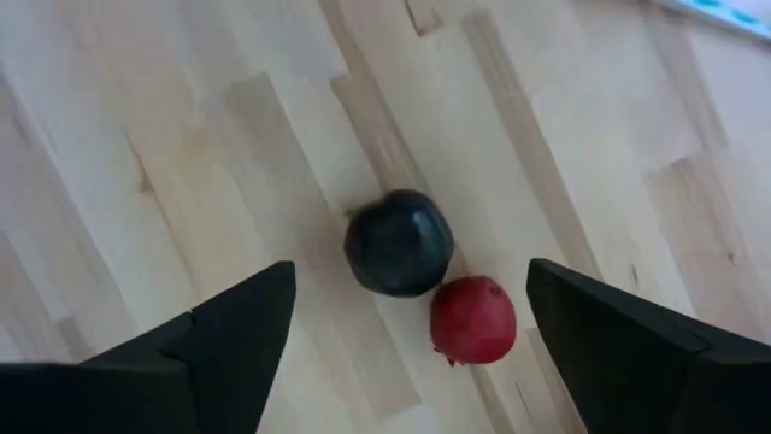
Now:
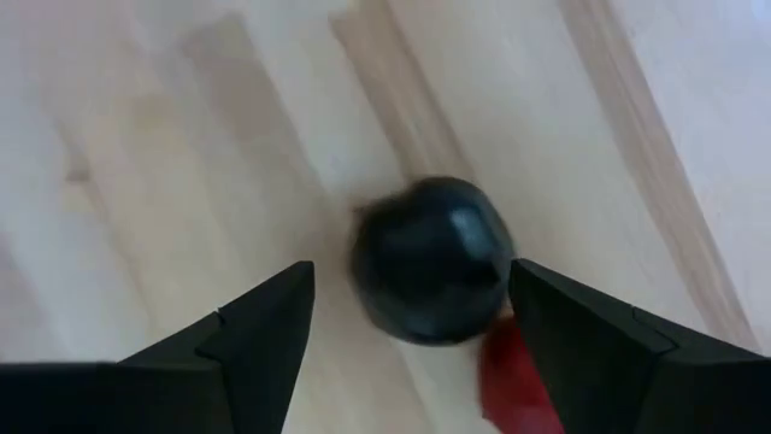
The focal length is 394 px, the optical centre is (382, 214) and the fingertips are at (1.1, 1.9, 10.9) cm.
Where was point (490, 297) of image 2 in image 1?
[437, 267]
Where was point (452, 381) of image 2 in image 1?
[412, 320]
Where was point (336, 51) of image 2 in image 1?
[335, 103]
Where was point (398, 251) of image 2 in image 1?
[376, 237]
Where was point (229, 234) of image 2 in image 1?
[256, 228]
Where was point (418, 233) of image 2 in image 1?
[389, 226]
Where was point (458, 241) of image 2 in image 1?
[416, 231]
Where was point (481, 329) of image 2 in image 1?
[431, 287]
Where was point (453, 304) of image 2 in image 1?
[413, 272]
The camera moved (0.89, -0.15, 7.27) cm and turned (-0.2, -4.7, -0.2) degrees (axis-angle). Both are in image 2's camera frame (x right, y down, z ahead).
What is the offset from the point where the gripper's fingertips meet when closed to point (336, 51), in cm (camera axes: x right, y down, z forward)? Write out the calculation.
Same point in image 1: (335, 103)
Lens distortion: small
Without the rotation = (335, 103) rotated by (0.2, 4.7, 0.2) degrees = (368, 102)
Shift in y = 102 − 51 = 51 px
Pixels from centre = 102 − 214 = -112 px
Depth = (focal length × move down − pixels from centre × move ahead) ÷ shift = (394 × (-0.15) − (-112) × 7.27) ÷ 51 = (-59.1 − (-814.24)) ÷ 51 = 755.14 ÷ 51 = 14.8 cm
Right of the camera = (x − centre x) × depth ÷ focal length = (336 − 382) × 14.8 ÷ 394 = -1.7 cm
Down from the camera = (y − centre y) × depth ÷ focal length = (51 − 214) × 14.8 ÷ 394 = -6.1 cm
Offset = (right, down, depth) − fingertips = (-1.7, -6.1, 14.8) − (1.1, 1.9, 10.9) = (-2.8, -8.0, 3.9) cm
Between the fingers? no
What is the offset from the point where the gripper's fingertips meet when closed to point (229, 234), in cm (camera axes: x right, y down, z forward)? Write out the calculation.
Same point in image 1: (256, 228)
Lens distortion: small
Without the rotation = (256, 228) rotated by (0.2, 4.7, 0.2) degrees = (291, 226)
Shift in x = 291 − 229 = 62 px
Pixels from centre = 291 − 382 = -91 px
Depth = (focal length × move right − pixels from centre × move ahead) ÷ shift = (394 × 0.89 − (-91) × 7.27) ÷ 62 = (350.66 − (-661.57)) ÷ 62 = 1012.23 ÷ 62 = 16.3 cm
Right of the camera = (x − centre x) × depth ÷ focal length = (229 − 382) × 16.3 ÷ 394 = -6.3 cm
Down from the camera = (y − centre y) × depth ÷ focal length = (234 − 214) × 16.3 ÷ 394 = 0.8 cm
Offset = (right, down, depth) − fingertips = (-6.3, 0.8, 16.3) − (1.1, 1.9, 10.9) = (-7.4, -1.1, 5.4) cm
Between the fingers? no
